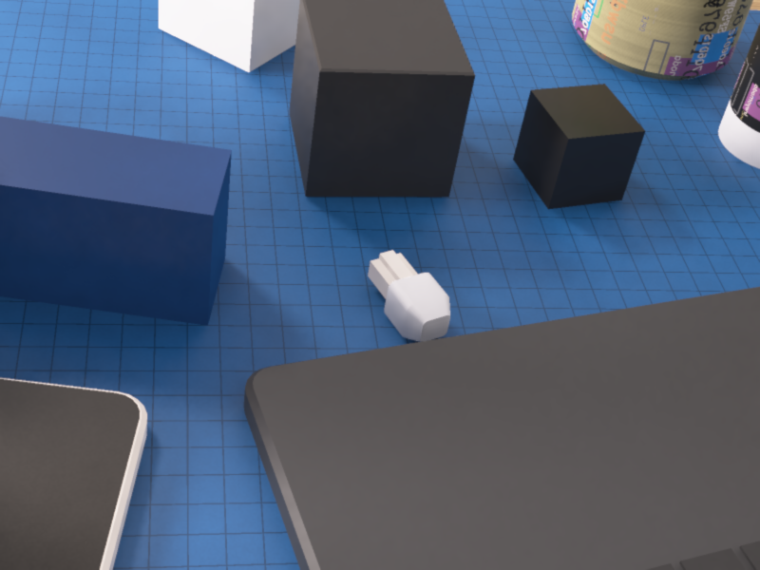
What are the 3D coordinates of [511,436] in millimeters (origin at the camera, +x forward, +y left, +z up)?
(330, -37, -43)

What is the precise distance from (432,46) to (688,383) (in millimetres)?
145

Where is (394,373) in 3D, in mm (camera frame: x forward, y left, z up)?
(342, -4, -26)

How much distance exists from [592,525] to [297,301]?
0.402 ft

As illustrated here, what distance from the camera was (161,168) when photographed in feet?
1.143

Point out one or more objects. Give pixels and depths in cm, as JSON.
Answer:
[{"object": "cube", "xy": [378, 98], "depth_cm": 39.6}]

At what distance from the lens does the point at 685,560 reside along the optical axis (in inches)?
11.97

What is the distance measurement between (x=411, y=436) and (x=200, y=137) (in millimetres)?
169

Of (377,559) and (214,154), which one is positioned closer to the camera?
(377,559)

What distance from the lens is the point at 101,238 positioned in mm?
344

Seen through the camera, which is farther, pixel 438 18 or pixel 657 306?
pixel 438 18

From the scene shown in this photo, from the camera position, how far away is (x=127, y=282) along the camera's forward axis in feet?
1.163

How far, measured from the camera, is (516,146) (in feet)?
1.481

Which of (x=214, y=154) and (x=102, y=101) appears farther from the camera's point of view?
(x=102, y=101)

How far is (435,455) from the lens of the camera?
32.1 cm

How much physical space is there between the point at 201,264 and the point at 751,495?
172mm

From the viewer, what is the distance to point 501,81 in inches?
19.64

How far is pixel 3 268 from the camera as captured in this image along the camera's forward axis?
354mm
